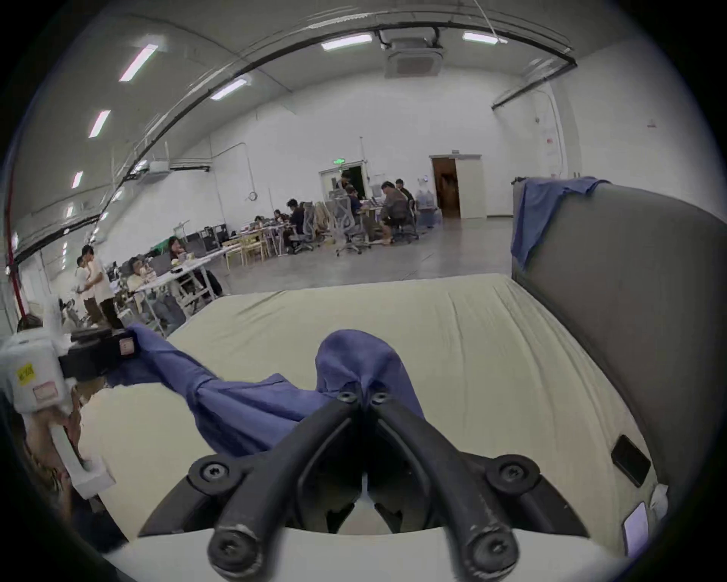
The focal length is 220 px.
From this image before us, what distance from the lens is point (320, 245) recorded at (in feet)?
16.811

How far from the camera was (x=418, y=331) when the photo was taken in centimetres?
73.9

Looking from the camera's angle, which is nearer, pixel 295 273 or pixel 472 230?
pixel 295 273

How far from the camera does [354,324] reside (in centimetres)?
84.7

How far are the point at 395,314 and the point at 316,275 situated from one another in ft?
8.191

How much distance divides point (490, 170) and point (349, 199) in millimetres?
5123

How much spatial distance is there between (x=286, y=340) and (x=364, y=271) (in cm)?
229.7

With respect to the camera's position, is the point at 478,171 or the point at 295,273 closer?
the point at 295,273

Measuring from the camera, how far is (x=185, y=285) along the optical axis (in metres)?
1.576

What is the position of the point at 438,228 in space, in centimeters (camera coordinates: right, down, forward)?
(189.9, -158.5, 511.1)

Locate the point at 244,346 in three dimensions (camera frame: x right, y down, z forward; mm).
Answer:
(-499, 229, 793)

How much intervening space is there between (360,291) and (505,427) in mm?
901

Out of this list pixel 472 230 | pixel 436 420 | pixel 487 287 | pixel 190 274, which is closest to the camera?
pixel 436 420

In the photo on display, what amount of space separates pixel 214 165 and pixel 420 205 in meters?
7.887

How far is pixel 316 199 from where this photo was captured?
6.561 meters

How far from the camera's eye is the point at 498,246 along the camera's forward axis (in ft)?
10.964

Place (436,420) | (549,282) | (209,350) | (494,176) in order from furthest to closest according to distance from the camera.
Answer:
1. (494,176)
2. (209,350)
3. (549,282)
4. (436,420)

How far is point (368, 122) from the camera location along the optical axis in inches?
206.79

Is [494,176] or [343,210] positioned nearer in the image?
[343,210]

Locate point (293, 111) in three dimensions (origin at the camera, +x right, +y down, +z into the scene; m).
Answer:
(-2.267, -5.832, 5.156)

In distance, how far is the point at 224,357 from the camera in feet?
2.401

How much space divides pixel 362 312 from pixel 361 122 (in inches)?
267.49

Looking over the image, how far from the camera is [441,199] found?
6.186 metres
